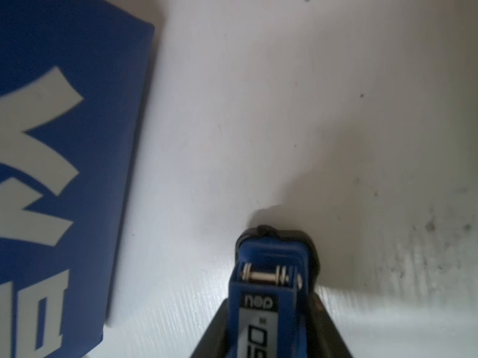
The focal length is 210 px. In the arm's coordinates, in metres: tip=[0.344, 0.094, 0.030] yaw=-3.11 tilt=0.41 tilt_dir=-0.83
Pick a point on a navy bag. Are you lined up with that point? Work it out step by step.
Navy bag: pixel (50, 61)
Where the gripper would land: (267, 309)
Error right in the image ~ -0.072 m
Error up in the image ~ 0.092 m
Image right, in the arm's axes = (cos(yaw), sin(yaw)) = (cos(-3.11), sin(-3.11)) = (-1.000, -0.032)
Image up, in the arm's axes = (-sin(yaw), cos(yaw)) = (0.032, -1.000)
Move = error right * image right + error up * image up = -0.072 * (-1.000, -0.032) + 0.092 * (0.032, -1.000) = (0.075, -0.090) m
Target = tip + move = (0.344, 0.094) + (0.075, -0.090) = (0.419, 0.004) m
Length of the move = sqrt(0.075**2 + (-0.090)**2) = 0.117 m
Lined up (within 0.02 m)? 0.117 >= 0.02, so no
